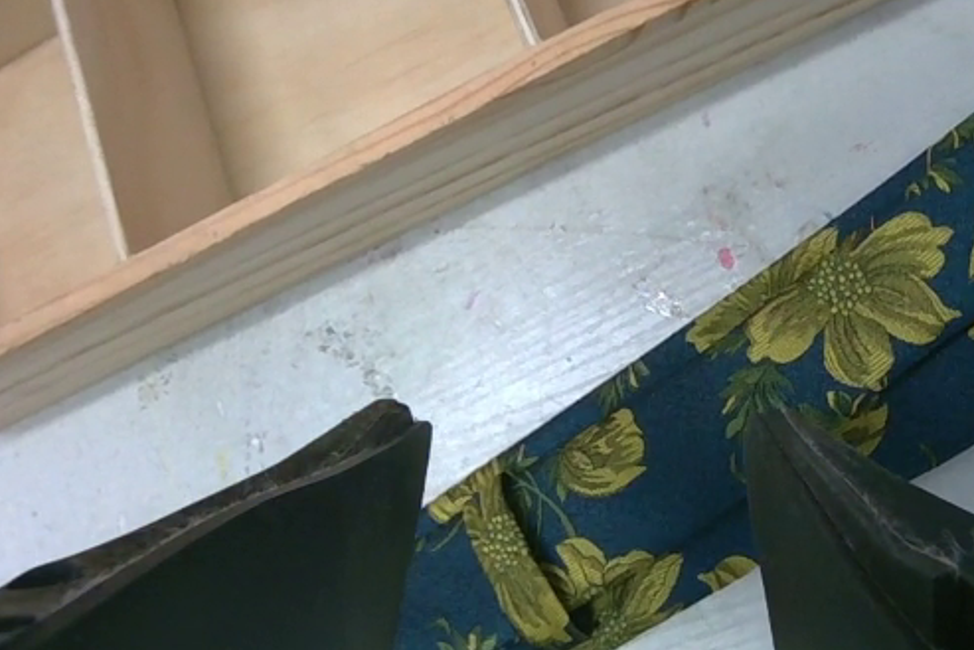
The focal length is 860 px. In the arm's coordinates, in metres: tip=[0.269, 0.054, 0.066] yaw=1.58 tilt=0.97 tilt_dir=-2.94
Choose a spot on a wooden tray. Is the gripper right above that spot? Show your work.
Wooden tray: pixel (159, 62)
Where the gripper would land: (653, 405)
Gap right in the picture ≈ -0.139 m
Gap up in the picture ≈ 0.096 m
Picture right, in the arm's axes = (cos(yaw), sin(yaw)) = (cos(1.58), sin(1.58)) = (-0.009, 1.000)
Picture up, in the arm's axes = (-sin(yaw), cos(yaw)) = (-1.000, -0.009)
Move = gap right × picture right + gap up × picture up = -0.139 × (-0.009, 1.000) + 0.096 × (-1.000, -0.009) = (-0.095, -0.140) m
Goal = tip + move = (0.269, 0.054) + (-0.095, -0.140) = (0.174, -0.086) m
Length of the move = √((-0.095)² + (-0.140)²) = 0.169 m
Lined up (within 0.02 m)? 0.169 ≥ 0.02, so no
